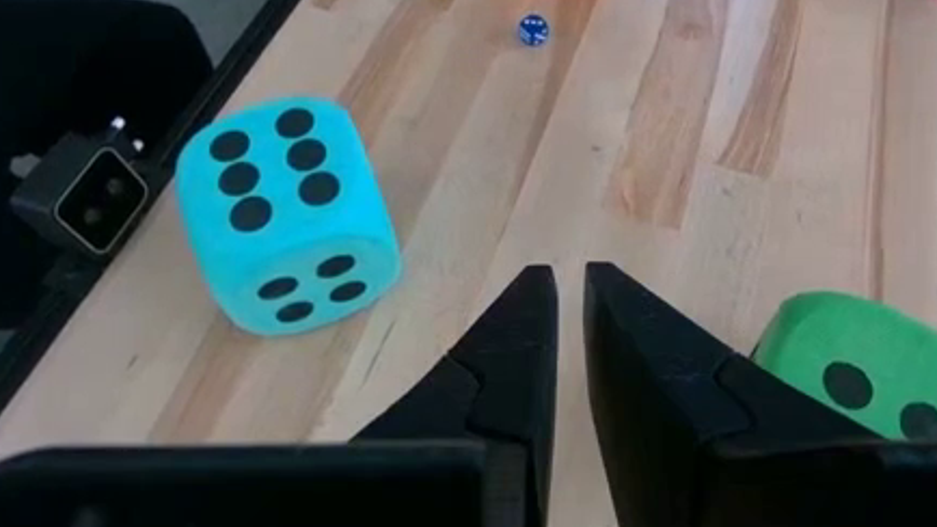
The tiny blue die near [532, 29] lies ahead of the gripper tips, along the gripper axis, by 349 mm.
